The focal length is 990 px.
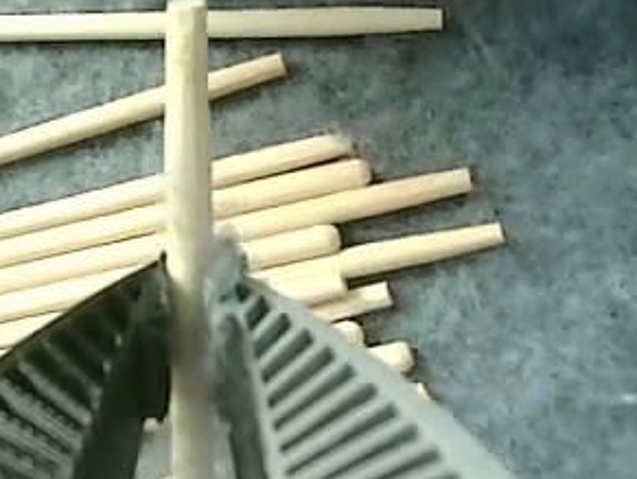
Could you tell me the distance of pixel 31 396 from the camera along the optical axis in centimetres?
10.4

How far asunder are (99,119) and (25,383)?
0.102 metres

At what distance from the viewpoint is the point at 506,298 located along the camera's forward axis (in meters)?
0.183

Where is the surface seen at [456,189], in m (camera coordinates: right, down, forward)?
(0.025, -0.009, 0.183)

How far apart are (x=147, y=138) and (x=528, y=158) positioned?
0.245 ft

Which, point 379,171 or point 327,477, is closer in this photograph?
point 327,477

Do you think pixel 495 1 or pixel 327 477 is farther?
pixel 495 1

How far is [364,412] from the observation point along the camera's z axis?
0.336 feet

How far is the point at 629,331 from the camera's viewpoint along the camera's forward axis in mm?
179

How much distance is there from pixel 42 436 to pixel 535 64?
12.1 centimetres

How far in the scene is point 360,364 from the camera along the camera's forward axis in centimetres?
11.0

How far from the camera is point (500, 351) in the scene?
18.3 cm

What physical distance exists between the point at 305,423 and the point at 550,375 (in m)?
0.090

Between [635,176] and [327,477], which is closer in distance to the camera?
[327,477]

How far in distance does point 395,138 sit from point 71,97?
0.228 feet

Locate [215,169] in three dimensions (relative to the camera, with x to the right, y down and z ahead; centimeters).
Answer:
(-2.0, -1.4, 19.3)

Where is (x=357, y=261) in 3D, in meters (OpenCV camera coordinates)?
(0.007, 0.004, 0.185)

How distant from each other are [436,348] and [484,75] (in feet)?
0.167

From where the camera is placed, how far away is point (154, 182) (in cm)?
19.5

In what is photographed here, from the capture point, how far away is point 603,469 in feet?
0.586

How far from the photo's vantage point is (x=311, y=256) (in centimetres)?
18.7
